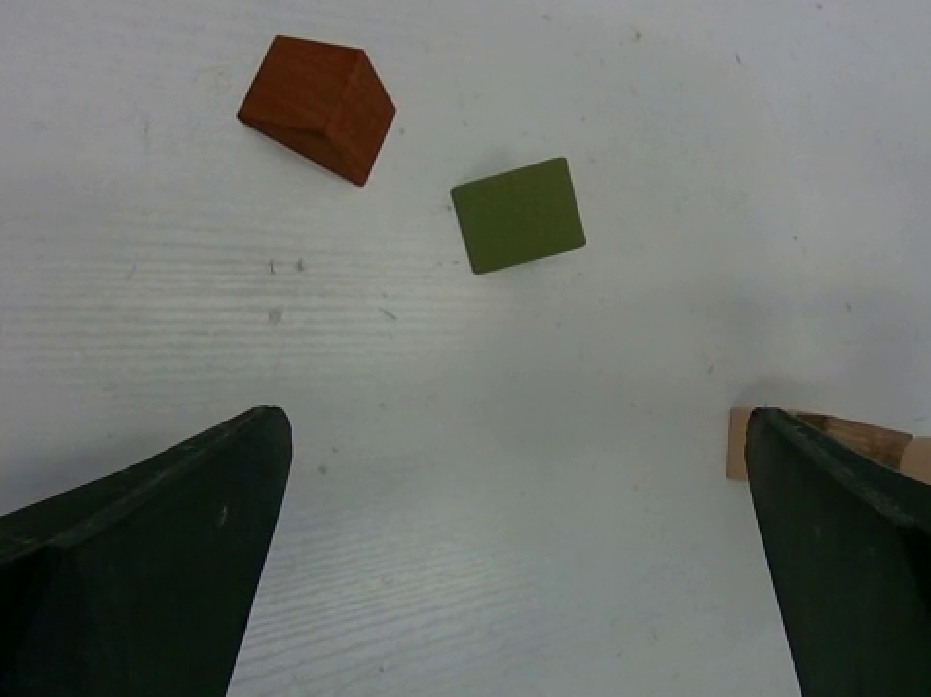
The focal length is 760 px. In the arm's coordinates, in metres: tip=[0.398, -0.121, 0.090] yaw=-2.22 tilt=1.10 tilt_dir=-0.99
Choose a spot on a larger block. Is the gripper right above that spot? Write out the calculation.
Larger block: pixel (316, 100)
Where the gripper would land: (352, 457)
Error right in the image ≈ -0.023 m
Error up in the image ≈ 0.096 m
Image right, in the arm's axes = (cos(yaw), sin(yaw)) = (cos(-2.22), sin(-2.22)) = (-0.605, -0.797)
Image up, in the arm's axes = (-sin(yaw), cos(yaw)) = (0.797, -0.605)
Move = error right * image right + error up * image up = -0.023 * (-0.605, -0.797) + 0.096 * (0.797, -0.605) = (0.090, -0.040) m
Target = tip + move = (0.398, -0.121) + (0.090, -0.040) = (0.488, -0.161) m
Length of the move = sqrt(0.090^2 + (-0.040)^2) = 0.098 m
Lined up (within 0.02 m)? 0.098 >= 0.02, so no
